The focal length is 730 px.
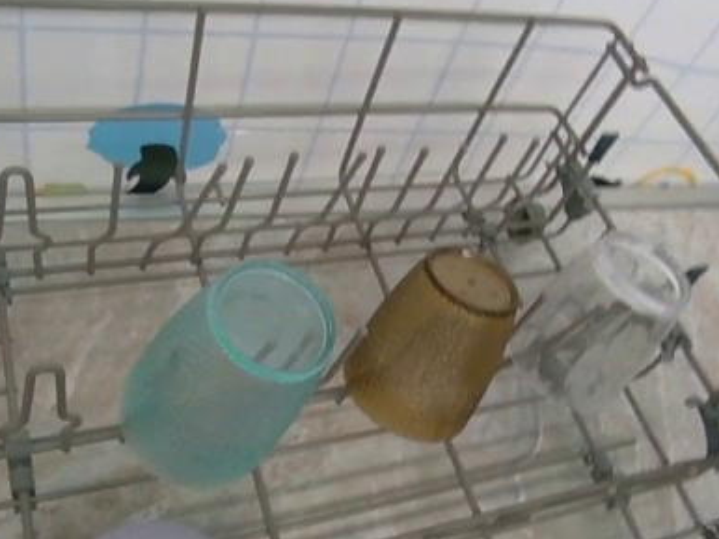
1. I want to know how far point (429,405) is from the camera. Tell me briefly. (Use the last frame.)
About 350 mm.
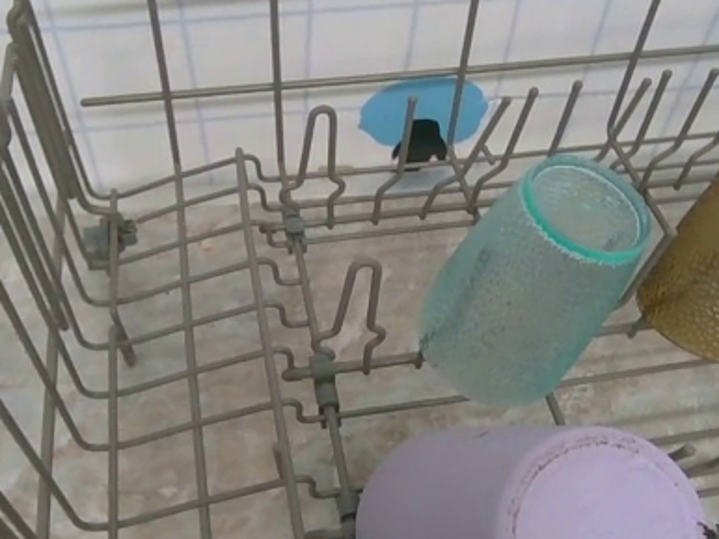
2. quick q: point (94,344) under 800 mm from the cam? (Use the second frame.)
Yep
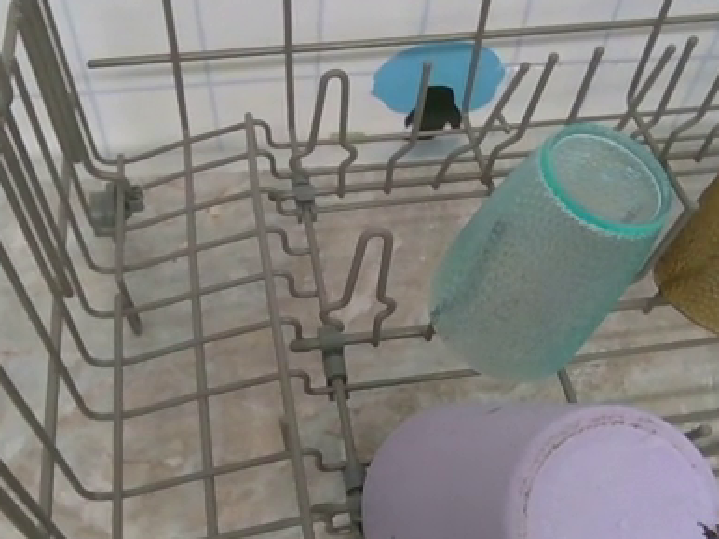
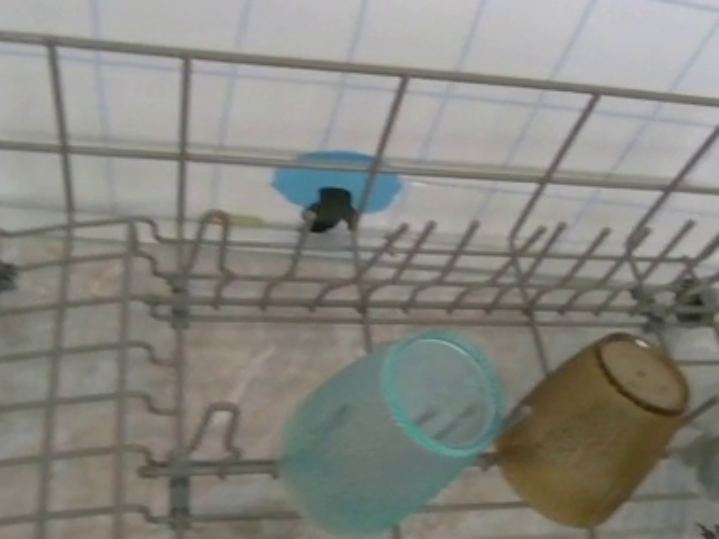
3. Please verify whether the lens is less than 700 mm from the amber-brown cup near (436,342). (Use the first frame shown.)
Yep
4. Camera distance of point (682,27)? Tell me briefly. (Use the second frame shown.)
Roughly 507 mm.
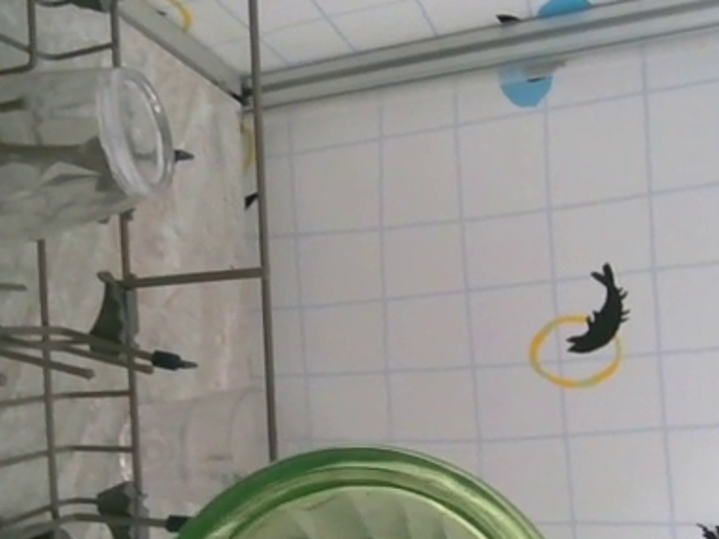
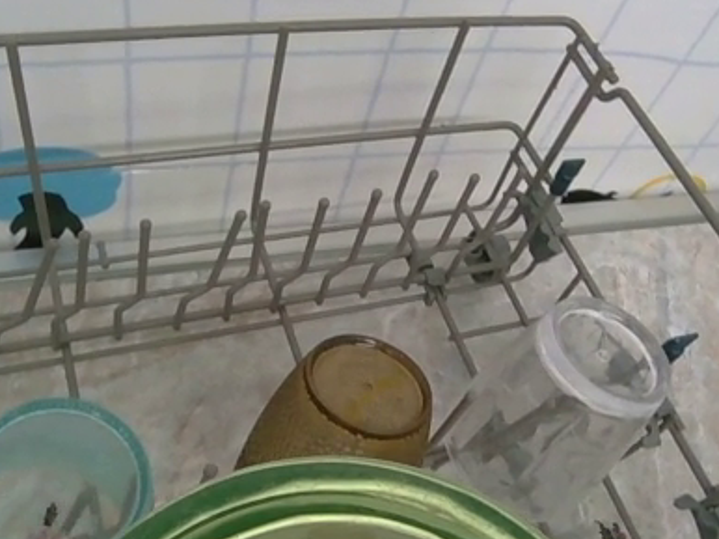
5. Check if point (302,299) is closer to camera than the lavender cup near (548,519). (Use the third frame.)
Nope
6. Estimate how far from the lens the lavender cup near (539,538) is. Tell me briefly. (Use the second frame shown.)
Somewhere near 180 mm.
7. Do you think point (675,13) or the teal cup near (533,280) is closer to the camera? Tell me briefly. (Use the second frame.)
the teal cup near (533,280)
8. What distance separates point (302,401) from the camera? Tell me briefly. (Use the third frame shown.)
Estimated at 374 mm.
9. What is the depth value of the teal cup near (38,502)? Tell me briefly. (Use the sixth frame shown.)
About 195 mm from the camera.
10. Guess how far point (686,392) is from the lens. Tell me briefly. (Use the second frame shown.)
Maybe 406 mm.
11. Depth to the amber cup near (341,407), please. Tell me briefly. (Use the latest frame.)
249 mm or so.
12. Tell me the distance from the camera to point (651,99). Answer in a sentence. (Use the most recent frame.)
The depth is 509 mm.
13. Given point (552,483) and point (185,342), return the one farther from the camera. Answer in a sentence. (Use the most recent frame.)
I'd go with point (185,342).
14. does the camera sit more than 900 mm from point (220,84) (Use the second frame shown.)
Nope
